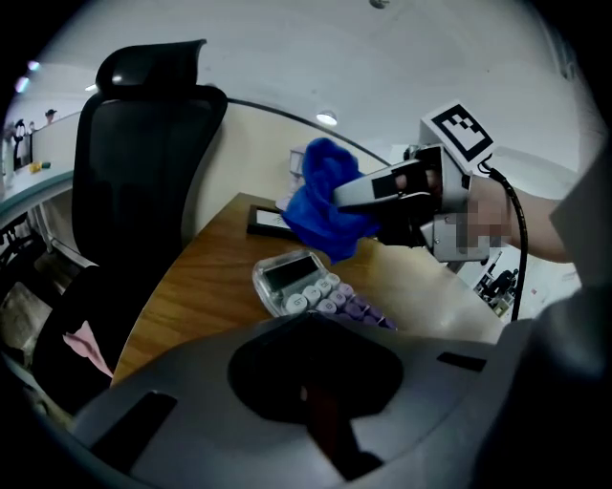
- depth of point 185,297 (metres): 0.109
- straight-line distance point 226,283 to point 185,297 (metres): 0.044
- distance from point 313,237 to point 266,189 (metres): 0.346
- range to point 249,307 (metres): 0.131
